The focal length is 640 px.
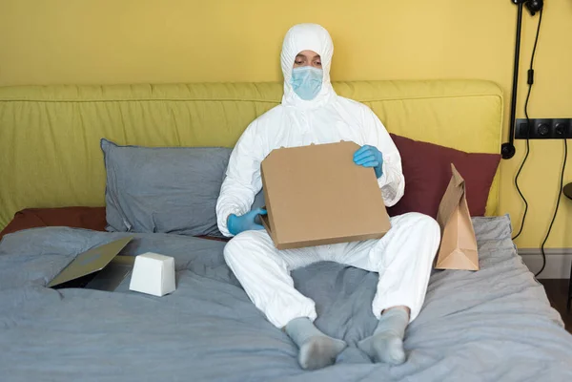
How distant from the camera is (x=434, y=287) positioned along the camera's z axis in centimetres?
176

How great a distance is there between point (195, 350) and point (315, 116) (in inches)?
38.4

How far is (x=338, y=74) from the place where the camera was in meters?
2.52

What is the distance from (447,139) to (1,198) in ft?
5.54

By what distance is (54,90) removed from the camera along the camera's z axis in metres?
2.37

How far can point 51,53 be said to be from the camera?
2.48 metres

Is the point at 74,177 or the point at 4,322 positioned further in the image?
the point at 74,177

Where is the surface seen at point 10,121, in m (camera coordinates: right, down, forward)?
(-1.02, -0.25, 2.34)

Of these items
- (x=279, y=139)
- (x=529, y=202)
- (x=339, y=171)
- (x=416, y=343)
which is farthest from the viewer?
(x=529, y=202)

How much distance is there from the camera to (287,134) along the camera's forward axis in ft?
7.01

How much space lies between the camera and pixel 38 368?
137 cm

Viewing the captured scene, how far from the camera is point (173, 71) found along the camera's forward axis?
2.51 meters

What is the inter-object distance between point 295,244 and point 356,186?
0.25m

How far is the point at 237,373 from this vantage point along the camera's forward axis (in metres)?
1.34

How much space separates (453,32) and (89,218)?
1.54 m

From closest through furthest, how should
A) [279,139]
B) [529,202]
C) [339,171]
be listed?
[339,171], [279,139], [529,202]

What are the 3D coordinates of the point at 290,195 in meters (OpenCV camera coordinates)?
(0.01, 0.01, 1.76)

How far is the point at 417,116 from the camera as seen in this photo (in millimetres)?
2387

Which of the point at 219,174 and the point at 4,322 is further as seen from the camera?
the point at 219,174

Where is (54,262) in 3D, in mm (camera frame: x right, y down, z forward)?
(-690, 212, 1900)

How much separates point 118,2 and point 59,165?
0.66m

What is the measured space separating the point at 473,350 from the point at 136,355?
75cm

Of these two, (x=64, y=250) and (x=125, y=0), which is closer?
(x=64, y=250)
